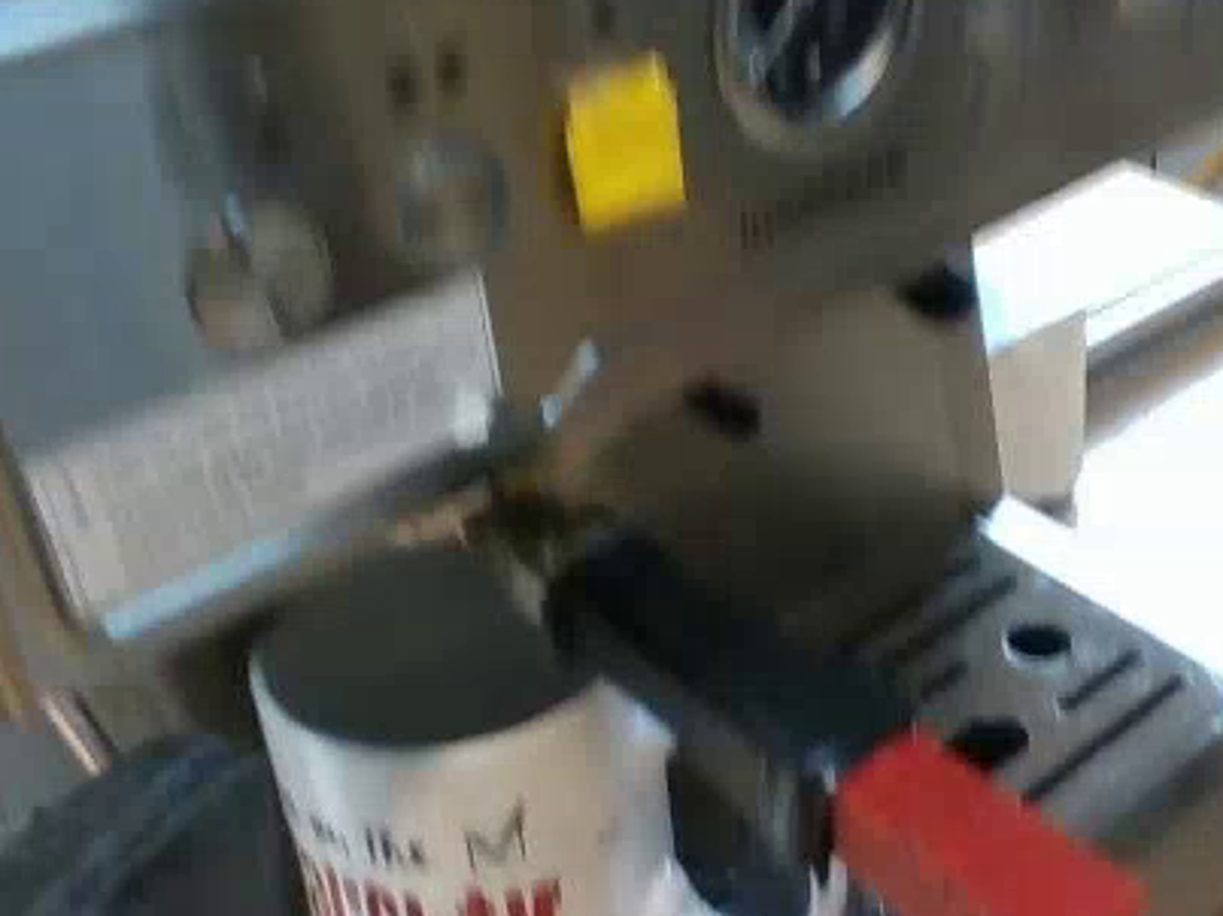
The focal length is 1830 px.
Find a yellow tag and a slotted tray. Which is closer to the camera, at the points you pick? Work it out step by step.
Yellow tag: pixel (623, 144), depth ≈ 27.7 cm
Slotted tray: pixel (1188, 759), depth ≈ 47.9 cm
Depths: 27.7 < 47.9
Answer: yellow tag
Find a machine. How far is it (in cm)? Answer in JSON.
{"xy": [308, 213], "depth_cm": 24.6}
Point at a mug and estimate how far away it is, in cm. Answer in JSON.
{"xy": [441, 881], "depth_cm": 36.6}
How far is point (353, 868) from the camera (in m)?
0.370
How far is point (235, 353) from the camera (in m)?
0.246
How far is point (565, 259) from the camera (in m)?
0.281
